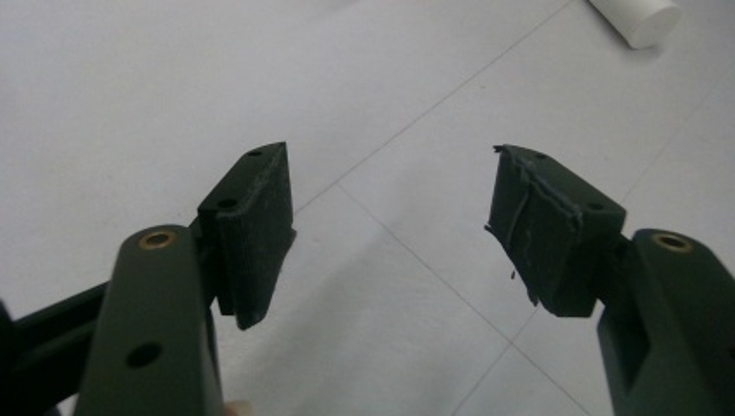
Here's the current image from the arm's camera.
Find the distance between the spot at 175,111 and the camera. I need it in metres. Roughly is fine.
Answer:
About 0.18 metres
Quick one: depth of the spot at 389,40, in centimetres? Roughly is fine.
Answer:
About 21 centimetres
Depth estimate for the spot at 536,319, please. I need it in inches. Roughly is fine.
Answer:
About 5 inches
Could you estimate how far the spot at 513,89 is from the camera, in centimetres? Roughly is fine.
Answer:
About 19 centimetres
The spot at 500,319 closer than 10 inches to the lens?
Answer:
Yes
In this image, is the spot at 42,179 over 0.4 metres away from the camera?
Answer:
No
